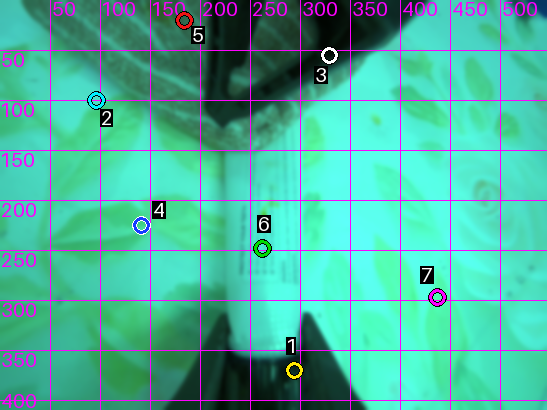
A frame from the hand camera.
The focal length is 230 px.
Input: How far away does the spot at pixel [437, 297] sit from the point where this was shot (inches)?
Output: It's roughly 5.1 inches from the lens.
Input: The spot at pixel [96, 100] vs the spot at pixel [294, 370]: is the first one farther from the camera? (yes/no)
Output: yes
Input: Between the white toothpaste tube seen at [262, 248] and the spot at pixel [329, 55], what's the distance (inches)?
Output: It's about 2.8 inches.
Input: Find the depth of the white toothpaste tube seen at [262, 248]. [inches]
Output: That's 3.8 inches.
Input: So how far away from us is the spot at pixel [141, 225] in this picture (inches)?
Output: Roughly 3.9 inches from the viewpoint.
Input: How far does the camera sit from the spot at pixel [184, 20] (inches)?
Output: 4.9 inches from the camera.
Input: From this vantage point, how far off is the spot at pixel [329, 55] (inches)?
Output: Maybe 3.0 inches.
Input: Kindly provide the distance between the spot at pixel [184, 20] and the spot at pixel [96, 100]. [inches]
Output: About 2.4 inches, straight-line.
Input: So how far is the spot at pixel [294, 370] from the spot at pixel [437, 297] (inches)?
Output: Best guess: 3.9 inches.
